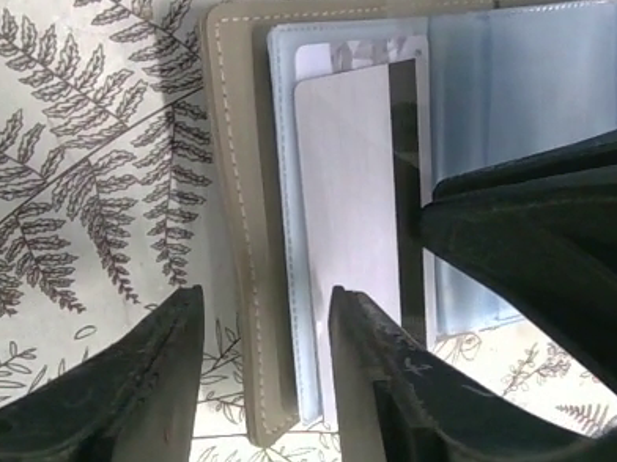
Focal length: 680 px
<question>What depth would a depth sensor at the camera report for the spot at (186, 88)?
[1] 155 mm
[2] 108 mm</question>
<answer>1</answer>
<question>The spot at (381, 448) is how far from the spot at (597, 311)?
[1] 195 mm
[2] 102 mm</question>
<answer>2</answer>
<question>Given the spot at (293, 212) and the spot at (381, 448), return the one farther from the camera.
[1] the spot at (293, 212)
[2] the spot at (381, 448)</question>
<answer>1</answer>
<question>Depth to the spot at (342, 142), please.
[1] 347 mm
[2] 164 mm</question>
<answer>2</answer>
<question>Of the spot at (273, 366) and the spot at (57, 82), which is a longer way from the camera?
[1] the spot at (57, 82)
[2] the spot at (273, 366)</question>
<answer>2</answer>
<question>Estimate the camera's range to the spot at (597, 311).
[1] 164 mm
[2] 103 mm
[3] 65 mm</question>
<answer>1</answer>
